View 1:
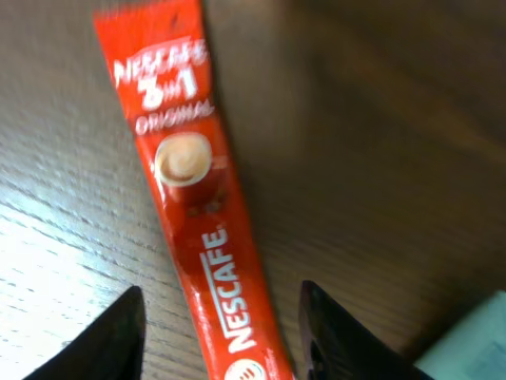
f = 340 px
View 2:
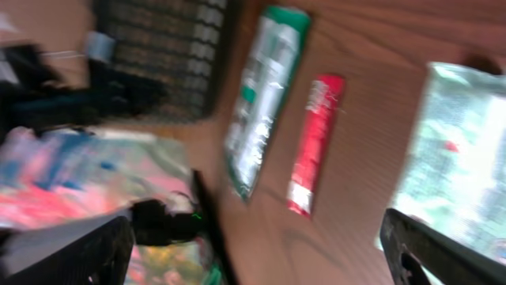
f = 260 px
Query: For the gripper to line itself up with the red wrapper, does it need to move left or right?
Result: right
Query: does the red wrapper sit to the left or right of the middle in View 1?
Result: left
